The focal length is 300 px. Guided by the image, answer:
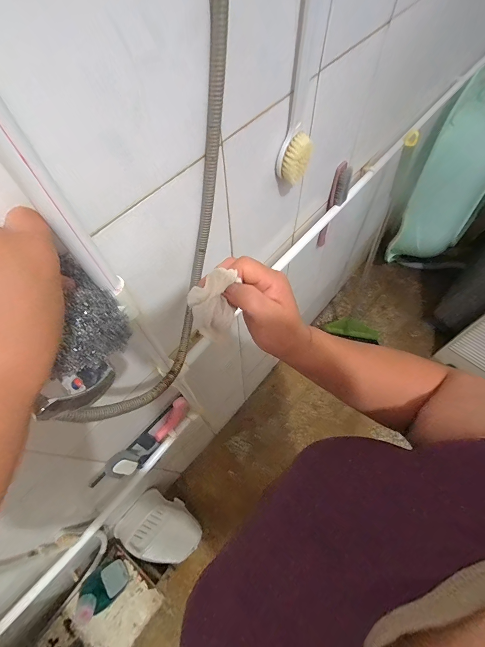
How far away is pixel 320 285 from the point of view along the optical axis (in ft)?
5.381

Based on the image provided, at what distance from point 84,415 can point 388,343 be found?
1.551 m

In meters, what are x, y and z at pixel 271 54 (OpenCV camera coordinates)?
(0.034, -0.316, 0.352)

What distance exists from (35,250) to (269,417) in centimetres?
130.9

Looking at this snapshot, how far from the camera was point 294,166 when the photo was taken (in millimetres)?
441

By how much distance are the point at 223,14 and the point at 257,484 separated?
1.434 meters

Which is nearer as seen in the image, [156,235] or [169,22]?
[169,22]

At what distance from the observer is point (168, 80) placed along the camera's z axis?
246 mm

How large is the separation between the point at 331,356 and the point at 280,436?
44.96 inches

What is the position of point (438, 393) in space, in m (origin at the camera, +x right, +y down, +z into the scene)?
(0.211, 0.076, 0.323)

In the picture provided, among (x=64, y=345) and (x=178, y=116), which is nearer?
(x=64, y=345)

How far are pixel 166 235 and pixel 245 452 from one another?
1.212m

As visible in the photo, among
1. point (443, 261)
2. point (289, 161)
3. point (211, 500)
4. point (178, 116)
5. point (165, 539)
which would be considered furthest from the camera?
point (443, 261)

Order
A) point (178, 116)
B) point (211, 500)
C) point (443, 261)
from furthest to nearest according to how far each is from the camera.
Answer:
point (443, 261)
point (211, 500)
point (178, 116)

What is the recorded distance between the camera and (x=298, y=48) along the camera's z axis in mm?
341

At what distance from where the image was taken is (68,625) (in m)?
0.834

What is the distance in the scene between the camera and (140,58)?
0.729ft

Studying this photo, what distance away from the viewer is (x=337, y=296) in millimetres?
1656

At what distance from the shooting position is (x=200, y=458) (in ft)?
4.256

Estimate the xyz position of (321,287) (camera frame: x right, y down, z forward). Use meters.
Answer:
(0.433, -0.199, 1.647)

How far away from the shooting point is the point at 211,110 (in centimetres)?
29.1

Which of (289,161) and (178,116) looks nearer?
(178,116)

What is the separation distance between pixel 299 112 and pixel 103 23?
0.278 m
